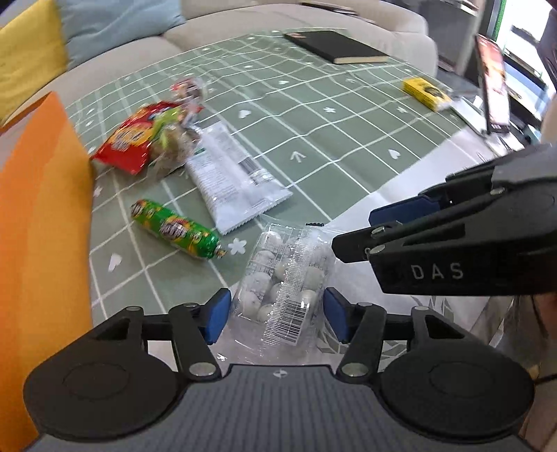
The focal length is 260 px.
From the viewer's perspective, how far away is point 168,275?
0.580 ft

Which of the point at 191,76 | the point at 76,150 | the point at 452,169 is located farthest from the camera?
the point at 191,76

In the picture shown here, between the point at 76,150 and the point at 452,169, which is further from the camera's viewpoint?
the point at 452,169

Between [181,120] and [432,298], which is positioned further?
[181,120]

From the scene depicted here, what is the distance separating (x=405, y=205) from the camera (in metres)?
0.157

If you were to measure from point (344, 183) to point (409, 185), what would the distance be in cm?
6.7

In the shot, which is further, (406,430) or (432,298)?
(432,298)

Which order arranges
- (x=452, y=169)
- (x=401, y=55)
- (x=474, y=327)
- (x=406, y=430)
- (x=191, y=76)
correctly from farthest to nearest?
(x=401, y=55) → (x=191, y=76) → (x=452, y=169) → (x=474, y=327) → (x=406, y=430)

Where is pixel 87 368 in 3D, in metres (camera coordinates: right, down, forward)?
(-0.052, 0.037, 0.049)

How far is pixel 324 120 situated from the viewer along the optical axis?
0.279 m

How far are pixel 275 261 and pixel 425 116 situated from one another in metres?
0.313

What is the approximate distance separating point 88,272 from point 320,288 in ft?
0.617

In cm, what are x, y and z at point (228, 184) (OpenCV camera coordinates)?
(-4.3, -4.0, 21.0)

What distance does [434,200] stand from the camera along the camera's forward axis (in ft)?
0.466

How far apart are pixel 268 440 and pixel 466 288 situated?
0.068m

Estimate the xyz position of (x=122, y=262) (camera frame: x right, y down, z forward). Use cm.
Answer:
(-12.8, 2.5, 18.2)

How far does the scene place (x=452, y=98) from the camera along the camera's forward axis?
328 millimetres

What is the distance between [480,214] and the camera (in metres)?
0.067

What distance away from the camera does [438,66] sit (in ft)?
5.127

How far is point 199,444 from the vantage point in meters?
0.036

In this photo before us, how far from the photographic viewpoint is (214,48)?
462 mm

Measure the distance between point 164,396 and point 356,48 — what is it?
0.596 m

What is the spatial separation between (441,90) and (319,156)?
0.344 meters
